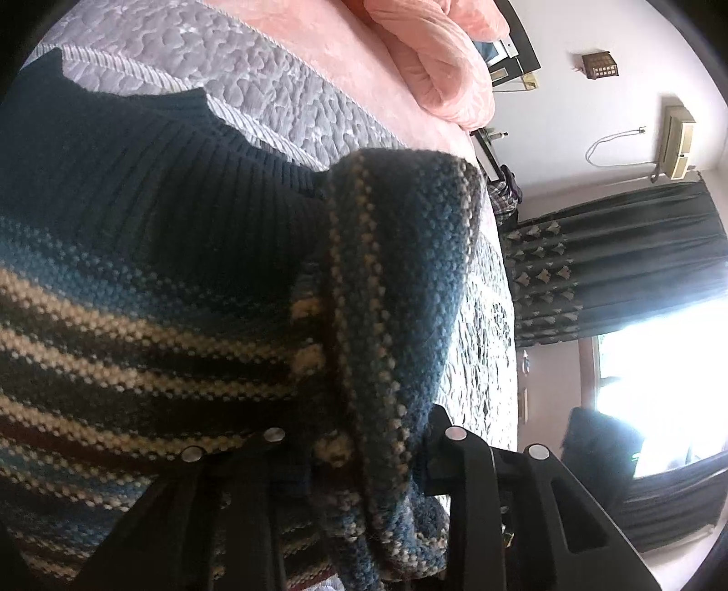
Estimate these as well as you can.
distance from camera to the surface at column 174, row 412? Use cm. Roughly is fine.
8 cm
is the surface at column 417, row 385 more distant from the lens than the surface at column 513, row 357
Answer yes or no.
no
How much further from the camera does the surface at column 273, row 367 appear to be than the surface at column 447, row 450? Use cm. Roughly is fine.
5 cm
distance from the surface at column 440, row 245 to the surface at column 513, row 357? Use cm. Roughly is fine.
70 cm
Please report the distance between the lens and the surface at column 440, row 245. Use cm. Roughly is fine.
8 cm
